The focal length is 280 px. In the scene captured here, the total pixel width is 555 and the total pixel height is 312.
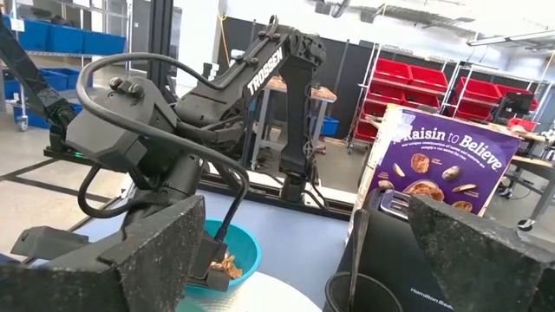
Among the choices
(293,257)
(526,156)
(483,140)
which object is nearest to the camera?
(483,140)

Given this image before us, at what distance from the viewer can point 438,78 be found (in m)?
3.553

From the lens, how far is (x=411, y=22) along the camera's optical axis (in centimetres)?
437.6

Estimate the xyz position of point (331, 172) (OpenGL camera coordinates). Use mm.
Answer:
(618, -164, -3296)

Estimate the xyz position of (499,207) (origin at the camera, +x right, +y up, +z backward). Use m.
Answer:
(2.612, -0.586, -3.289)

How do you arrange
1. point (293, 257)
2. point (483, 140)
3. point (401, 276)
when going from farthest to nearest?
point (293, 257) > point (483, 140) > point (401, 276)

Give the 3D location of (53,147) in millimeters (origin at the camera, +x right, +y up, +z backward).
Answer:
(-578, 26, -714)

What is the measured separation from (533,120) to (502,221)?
1618 mm

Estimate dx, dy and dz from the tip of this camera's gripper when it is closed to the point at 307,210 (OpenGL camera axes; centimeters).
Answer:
(5.9, -10.9, -58.0)

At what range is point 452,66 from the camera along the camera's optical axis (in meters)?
3.845

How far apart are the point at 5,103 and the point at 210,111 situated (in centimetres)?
419.0

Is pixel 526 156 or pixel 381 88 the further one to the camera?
pixel 381 88

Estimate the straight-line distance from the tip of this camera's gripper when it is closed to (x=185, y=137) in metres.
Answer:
0.199

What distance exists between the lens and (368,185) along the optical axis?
51.2 centimetres

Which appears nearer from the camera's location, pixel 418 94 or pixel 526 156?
pixel 526 156

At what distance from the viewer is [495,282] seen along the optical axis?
6.9 cm

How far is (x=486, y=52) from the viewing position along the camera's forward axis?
14.245 feet

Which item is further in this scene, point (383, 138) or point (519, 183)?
point (519, 183)

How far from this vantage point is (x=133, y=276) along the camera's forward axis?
6.4cm

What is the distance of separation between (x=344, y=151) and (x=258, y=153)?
1.639m

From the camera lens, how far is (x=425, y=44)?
441.1 cm

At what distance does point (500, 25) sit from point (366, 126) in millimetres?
2510

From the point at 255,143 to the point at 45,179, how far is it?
1783 millimetres

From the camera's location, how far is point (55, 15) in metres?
3.489

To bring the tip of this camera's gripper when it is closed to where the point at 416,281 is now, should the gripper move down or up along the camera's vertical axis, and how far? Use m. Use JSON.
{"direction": "down", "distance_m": 0.133}

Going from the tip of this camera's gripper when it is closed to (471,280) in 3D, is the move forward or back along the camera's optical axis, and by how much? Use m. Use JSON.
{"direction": "back", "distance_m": 0.033}

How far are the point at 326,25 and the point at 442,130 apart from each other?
4.548 meters
